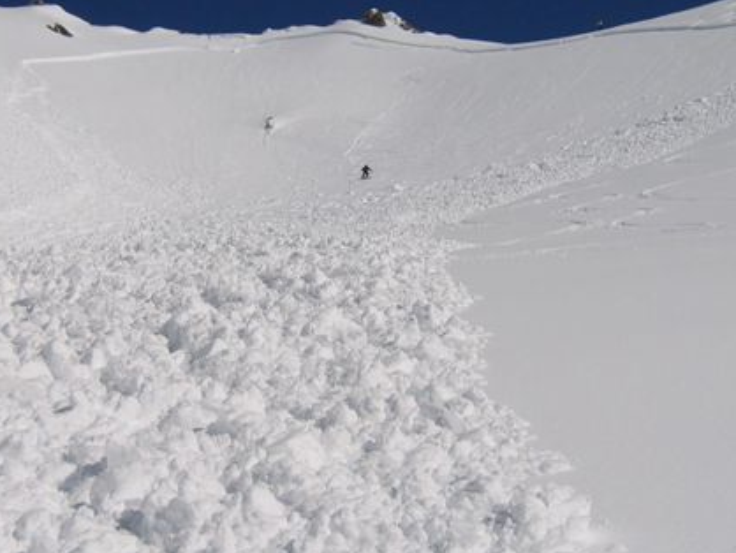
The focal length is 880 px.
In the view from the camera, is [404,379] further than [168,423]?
Yes

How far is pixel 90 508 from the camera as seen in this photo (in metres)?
5.09

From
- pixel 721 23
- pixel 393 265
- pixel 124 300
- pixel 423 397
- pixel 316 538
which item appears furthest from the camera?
pixel 721 23

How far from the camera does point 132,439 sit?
5898mm

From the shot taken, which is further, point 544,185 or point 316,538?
point 544,185

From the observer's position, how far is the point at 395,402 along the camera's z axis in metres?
7.01

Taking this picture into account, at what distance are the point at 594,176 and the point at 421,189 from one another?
6.23 meters

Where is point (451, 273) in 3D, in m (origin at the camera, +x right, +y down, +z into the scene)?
(1.25, -0.05, 13.27)

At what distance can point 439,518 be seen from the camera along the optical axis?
5.37 metres

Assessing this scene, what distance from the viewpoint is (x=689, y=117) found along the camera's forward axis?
29863 millimetres

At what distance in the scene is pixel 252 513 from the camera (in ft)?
16.8

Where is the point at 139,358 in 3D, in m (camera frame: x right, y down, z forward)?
(-1.92, 0.69, 7.36)

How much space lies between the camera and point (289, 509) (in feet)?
17.5

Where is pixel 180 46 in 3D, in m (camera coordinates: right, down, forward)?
(-12.69, -15.55, 57.99)

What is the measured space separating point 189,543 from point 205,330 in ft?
11.7

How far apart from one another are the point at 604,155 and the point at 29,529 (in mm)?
24994

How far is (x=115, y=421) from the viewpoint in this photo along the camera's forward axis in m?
6.14

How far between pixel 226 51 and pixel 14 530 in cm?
5404

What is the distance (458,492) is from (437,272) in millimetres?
7490

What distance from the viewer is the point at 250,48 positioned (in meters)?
56.7

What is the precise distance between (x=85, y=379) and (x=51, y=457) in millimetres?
1287

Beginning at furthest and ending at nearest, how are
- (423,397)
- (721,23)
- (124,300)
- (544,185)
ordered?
1. (721,23)
2. (544,185)
3. (124,300)
4. (423,397)
